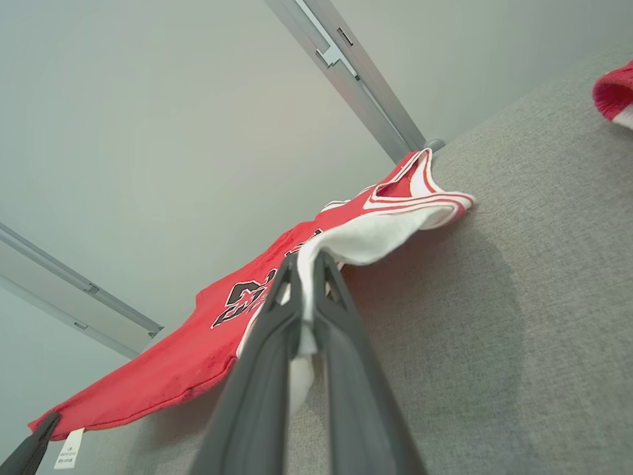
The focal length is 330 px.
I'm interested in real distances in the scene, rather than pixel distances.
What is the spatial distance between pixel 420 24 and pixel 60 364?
1134mm

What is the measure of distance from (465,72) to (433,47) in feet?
0.222

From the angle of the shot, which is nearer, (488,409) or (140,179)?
(488,409)

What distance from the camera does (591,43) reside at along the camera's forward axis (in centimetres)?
49.3

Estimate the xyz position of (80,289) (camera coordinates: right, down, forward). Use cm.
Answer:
(-72.1, 15.9, 94.3)

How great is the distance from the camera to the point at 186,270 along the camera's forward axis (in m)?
0.881

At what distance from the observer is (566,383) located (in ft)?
0.435

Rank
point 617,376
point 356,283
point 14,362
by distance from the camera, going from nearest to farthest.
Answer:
1. point 617,376
2. point 356,283
3. point 14,362

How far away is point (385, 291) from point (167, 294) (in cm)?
88.1

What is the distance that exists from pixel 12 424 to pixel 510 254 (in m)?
1.064

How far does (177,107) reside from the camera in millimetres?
610

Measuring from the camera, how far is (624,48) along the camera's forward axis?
24.6 centimetres

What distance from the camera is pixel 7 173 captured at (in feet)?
2.391

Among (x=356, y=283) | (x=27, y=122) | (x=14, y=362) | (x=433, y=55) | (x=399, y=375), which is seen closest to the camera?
(x=399, y=375)

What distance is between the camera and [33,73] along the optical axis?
587 mm

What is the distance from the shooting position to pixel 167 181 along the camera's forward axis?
2.334ft

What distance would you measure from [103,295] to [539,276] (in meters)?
1.123

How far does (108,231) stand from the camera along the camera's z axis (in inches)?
32.09

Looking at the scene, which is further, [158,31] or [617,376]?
[158,31]

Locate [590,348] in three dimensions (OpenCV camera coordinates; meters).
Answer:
(0.111, 0.045, 0.135)

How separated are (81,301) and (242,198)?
652 mm

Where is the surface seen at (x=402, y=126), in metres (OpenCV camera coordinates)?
(0.156, -0.202, 0.603)

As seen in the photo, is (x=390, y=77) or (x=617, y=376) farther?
(x=390, y=77)
